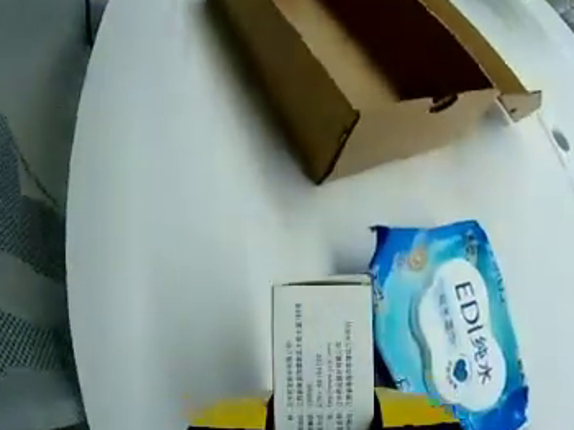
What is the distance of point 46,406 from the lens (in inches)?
6.09

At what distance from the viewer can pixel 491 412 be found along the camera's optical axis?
0.583ft

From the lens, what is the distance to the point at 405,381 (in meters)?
0.177

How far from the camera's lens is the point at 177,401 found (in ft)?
0.616

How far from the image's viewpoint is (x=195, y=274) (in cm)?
22.4

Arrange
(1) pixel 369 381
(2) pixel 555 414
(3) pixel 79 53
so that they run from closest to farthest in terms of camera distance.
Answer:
(1) pixel 369 381 < (2) pixel 555 414 < (3) pixel 79 53

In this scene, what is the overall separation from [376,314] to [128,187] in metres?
0.194

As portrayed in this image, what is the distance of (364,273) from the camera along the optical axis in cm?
24.5

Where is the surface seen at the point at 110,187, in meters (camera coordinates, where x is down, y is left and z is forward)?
(-0.022, 0.133, 0.237)

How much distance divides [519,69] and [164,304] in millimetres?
584

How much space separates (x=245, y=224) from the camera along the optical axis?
245mm

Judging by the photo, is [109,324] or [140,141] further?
[140,141]

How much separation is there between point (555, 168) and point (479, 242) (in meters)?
0.254

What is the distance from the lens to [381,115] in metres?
0.198

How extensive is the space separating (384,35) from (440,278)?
0.272 metres

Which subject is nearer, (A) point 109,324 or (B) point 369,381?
(B) point 369,381

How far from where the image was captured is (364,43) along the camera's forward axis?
1.163 feet

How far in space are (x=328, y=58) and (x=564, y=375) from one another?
411 mm

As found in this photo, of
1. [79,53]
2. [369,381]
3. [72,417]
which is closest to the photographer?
[369,381]

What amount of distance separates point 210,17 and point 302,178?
0.226 m

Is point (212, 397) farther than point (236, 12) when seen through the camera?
No

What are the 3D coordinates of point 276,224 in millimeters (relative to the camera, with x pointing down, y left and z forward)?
(6, 8, 249)

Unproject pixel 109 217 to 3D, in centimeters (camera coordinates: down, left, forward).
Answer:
(0.0, 12.9, 22.8)
